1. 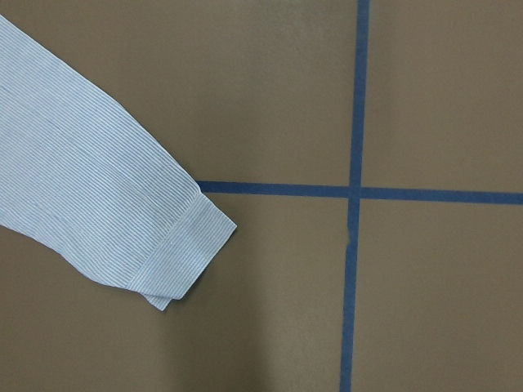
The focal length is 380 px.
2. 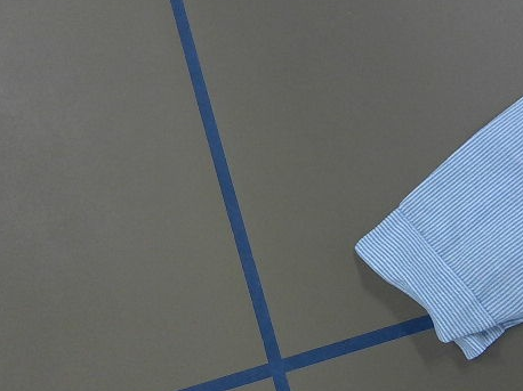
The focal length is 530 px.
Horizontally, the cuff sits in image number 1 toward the left.
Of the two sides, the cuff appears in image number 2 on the right.
